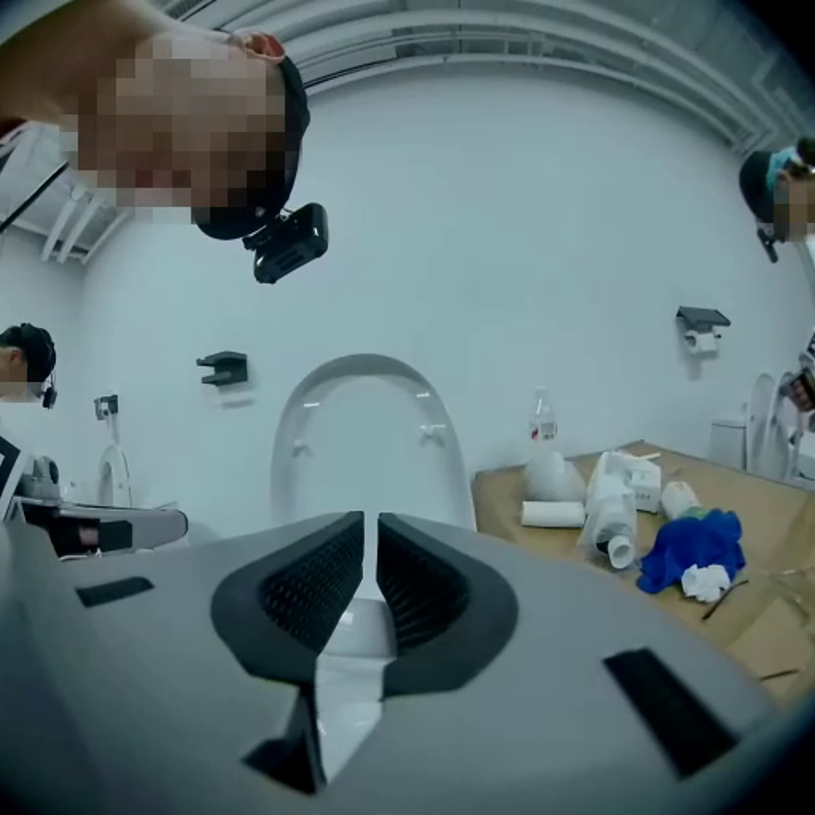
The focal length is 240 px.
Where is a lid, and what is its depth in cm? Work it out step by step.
Pixel: (365, 433)
Opposite edges: (275, 436), (458, 441)
Apparent span = √((458 - 275)² + (441 - 436)²) = 183 px
True span ≈ 34.6 cm
Distance = focal length × true span / apparent span = 240 × 34.6 / 183 = 45.4 cm
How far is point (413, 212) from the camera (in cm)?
65.9
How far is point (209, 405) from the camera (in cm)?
84.1
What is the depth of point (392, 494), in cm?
42.9
